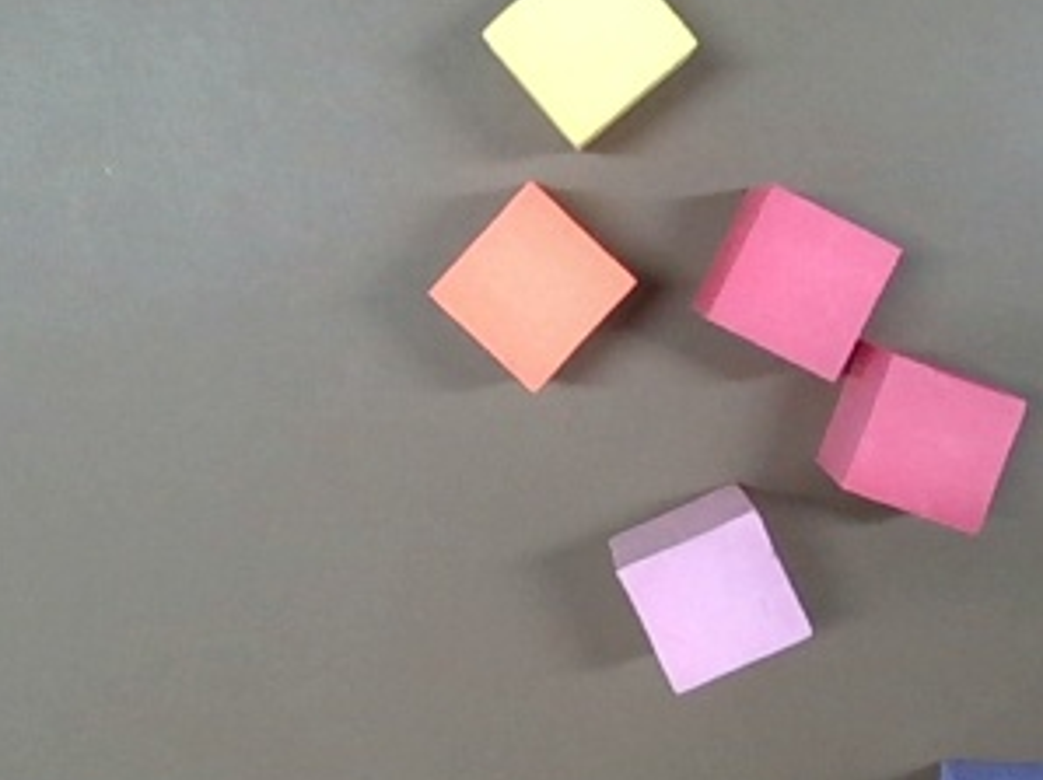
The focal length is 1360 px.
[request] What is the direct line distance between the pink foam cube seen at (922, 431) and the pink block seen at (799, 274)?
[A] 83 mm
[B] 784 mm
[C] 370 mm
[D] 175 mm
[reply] [A]
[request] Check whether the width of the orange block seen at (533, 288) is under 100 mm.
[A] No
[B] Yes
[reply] [B]
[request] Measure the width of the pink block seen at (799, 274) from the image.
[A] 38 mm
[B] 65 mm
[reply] [B]
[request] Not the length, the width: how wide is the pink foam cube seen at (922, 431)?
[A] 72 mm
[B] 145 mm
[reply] [A]
